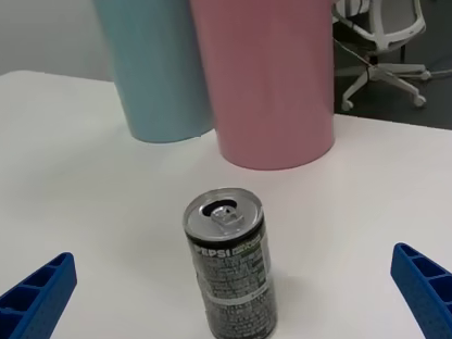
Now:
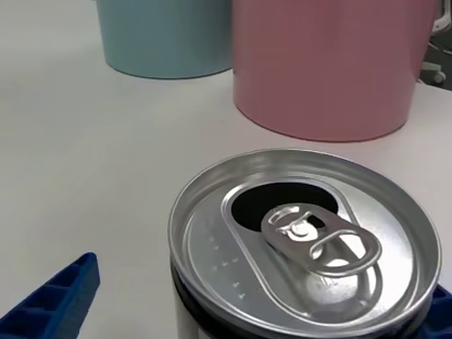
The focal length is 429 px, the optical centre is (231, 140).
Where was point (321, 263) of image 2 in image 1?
[226, 221]
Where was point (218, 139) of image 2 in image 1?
[211, 178]
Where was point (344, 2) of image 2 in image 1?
[266, 91]
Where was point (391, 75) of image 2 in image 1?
[306, 124]
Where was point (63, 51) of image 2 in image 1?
[99, 131]
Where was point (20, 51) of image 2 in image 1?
[69, 136]
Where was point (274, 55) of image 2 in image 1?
[235, 123]
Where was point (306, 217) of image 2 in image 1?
[225, 210]
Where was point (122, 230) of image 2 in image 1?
[162, 239]
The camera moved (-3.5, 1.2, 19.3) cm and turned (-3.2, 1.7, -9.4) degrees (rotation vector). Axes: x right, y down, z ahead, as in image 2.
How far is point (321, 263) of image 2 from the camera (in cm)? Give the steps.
Match in image 1: (226, 221)
Lens distortion: small
Without the rotation = (226, 221) rotated by (3.2, -1.7, 9.4) degrees = (202, 194)
Disparity in x = 202 - 321 = -119 px
Pixels from centre = 202 - 231 = -29 px
Depth = (focal length × move right - pixels from centre × move ahead) / disparity = (429 × (-3.5) - (-29) × 19.3) / (-119) = (-1501.5 - (-559.7)) / (-119) = -941.8 / (-119) = 7.9 cm
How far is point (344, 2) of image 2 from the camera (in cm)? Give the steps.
Match in image 1: (266, 91)
Lens distortion: small
Without the rotation = (266, 91) rotated by (3.2, -1.7, 9.4) degrees = (263, 72)
Disparity in x = 263 - 344 = -81 px
Pixels from centre = 263 - 231 = 32 px
Depth = (focal length × move right - pixels from centre × move ahead) / disparity = (429 × (-3.5) - 32 × 19.3) / (-81) = (-1501.5 - 617.6) / (-81) = -2119.1 / (-81) = 26.2 cm
